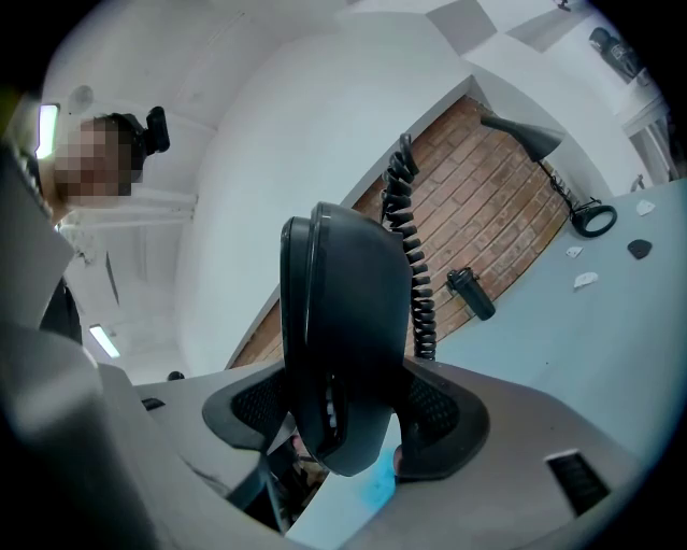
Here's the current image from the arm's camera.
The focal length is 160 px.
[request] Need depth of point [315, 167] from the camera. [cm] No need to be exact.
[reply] 58 cm
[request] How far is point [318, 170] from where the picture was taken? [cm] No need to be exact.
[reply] 57 cm
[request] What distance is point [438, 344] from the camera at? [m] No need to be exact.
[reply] 0.56 m
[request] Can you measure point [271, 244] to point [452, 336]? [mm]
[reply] 870 mm
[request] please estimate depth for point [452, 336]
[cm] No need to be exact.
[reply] 54 cm
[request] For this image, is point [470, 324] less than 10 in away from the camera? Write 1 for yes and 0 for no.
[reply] 0
